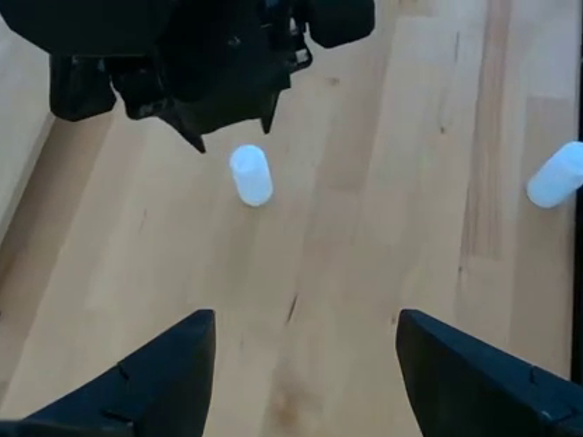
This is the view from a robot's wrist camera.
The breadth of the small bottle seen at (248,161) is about 31 millimeters.
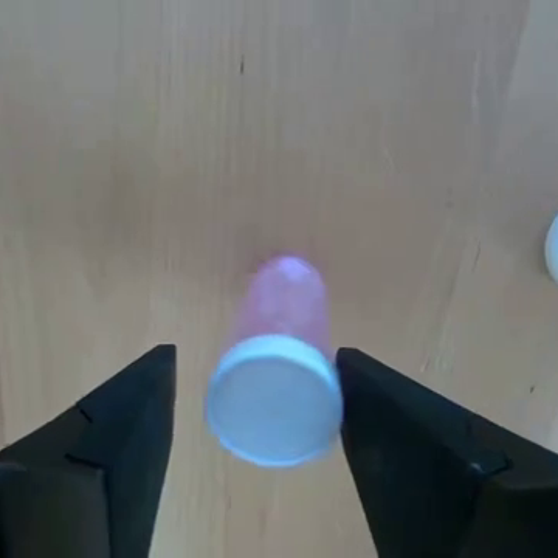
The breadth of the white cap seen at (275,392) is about 24 millimeters.
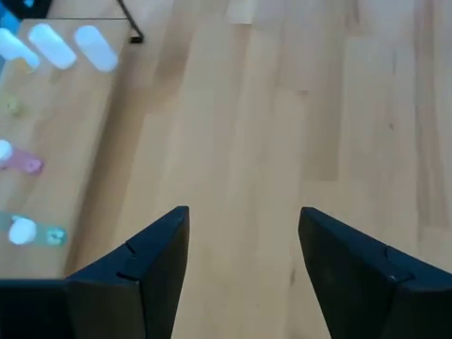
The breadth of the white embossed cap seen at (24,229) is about 29 millimeters.
